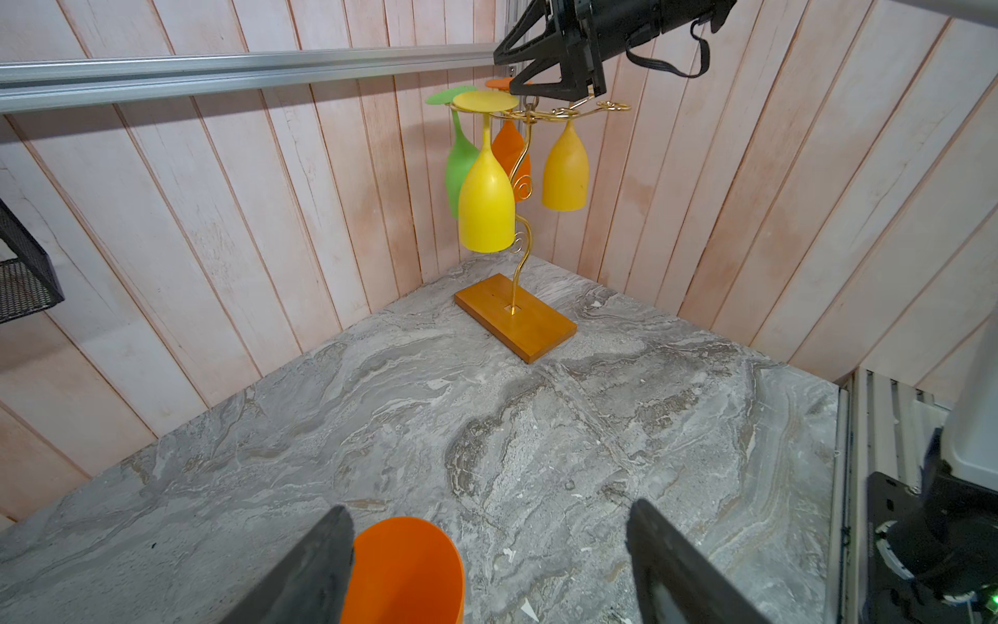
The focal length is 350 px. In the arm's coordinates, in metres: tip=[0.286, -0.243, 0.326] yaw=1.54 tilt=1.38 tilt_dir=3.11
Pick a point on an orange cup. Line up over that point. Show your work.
Orange cup: pixel (407, 579)
Spot straight below the gripper: below the picture
Error right in the picture: about -0.061 m
Error up in the picture: about 0.053 m
Picture right, in the arm's axes = (cos(yaw), sin(yaw)) = (cos(1.54), sin(1.54)) = (0.031, 1.000)
Picture up, in the arm's axes = (-sin(yaw), cos(yaw)) = (-1.000, 0.031)
Move = error right * picture right + error up * picture up = -0.061 * (0.031, 1.000) + 0.053 * (-1.000, 0.031) = (-0.055, -0.059) m
New position = tip + move = (0.286, -0.243) + (-0.055, -0.059) = (0.231, -0.302) m
Length of the move = sqrt((-0.055)^2 + (-0.059)^2) = 0.081 m
Lined up to begin with (within 0.02 m)? 0.081 >= 0.02, so no
